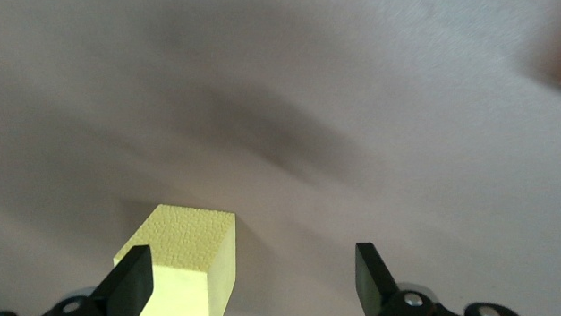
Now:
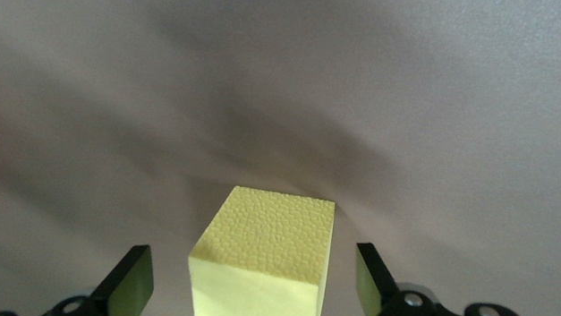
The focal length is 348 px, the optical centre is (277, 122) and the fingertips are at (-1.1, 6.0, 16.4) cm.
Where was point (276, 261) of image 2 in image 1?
[180, 258]
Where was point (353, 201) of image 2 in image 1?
[250, 212]
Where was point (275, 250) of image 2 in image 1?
[180, 250]
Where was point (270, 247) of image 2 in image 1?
[177, 248]
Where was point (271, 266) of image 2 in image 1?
[175, 261]
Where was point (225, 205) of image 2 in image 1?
[148, 219]
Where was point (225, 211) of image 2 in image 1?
[148, 224]
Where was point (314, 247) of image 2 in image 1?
[210, 246]
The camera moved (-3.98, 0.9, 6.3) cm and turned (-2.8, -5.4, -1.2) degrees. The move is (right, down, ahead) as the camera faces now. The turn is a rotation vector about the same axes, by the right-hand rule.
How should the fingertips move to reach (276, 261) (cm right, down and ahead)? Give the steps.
Same point in image 1: (180, 258)
Lens distortion: small
Corrected for the turn = (180, 258) rotated by (2.8, 5.4, 1.2) degrees = (213, 234)
Parallax in x = 213 - 276 = -63 px
Pixels from centre = 213 - 277 = -64 px
Depth = (focal length * move right - pixels from centre * move ahead) / parallax = (348 * (-3.98) - (-64) * 6.3) / (-63) = (-1385.04 - (-403.2)) / (-63) = -981.84 / (-63) = 15.6 cm
Right of the camera = (x - centre x) * depth / focal length = (276 - 277) * 15.6 / 348 = 0.0 cm
Down from the camera = (y - centre y) * depth / focal length = (261 - 122) * 15.6 / 348 = 6.2 cm
Offset = (right, down, depth) - fingertips = (0.0, 6.2, 15.6) - (-1.1, 6.0, 16.4) = (1.1, 0.2, -0.8) cm
Would closing now pinch that exact spot? yes
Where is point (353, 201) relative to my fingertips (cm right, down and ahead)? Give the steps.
Same point in image 1: (250, 212)
Lens distortion: small
Corrected for the turn = (250, 212) rotated by (2.8, 5.4, 1.2) degrees = (281, 194)
Parallax in x = 281 - 353 = -72 px
Pixels from centre = 281 - 277 = 4 px
Depth = (focal length * move right - pixels from centre * move ahead) / parallax = (348 * (-3.98) - 4 * 6.3) / (-72) = (-1385.04 - 25.2) / (-72) = -1410.24 / (-72) = 19.6 cm
Right of the camera = (x - centre x) * depth / focal length = (353 - 277) * 19.6 / 348 = 4.3 cm
Down from the camera = (y - centre y) * depth / focal length = (201 - 122) * 19.6 / 348 = 4.4 cm
Offset = (right, down, depth) - fingertips = (4.3, 4.4, 19.6) - (-1.1, 6.0, 16.4) = (5.4, -1.6, 3.2) cm
Would closing now pinch that exact spot? no
